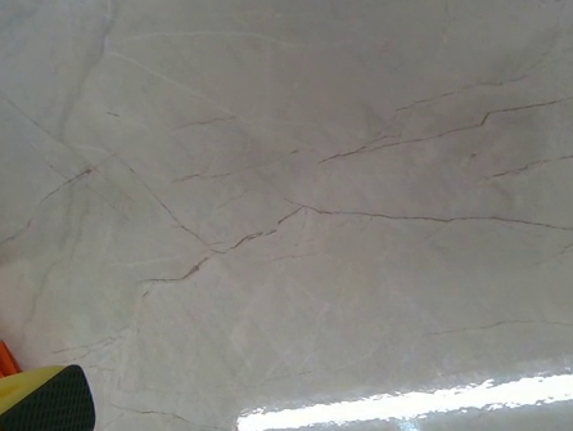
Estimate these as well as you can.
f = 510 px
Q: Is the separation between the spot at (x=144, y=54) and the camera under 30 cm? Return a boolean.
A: true
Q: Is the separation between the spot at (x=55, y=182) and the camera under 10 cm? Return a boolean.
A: false
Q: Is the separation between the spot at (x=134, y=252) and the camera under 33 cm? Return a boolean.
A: true
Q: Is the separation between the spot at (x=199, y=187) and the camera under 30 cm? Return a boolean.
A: true
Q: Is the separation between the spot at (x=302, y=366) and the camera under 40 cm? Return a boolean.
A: true
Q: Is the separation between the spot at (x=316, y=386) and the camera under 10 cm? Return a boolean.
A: false
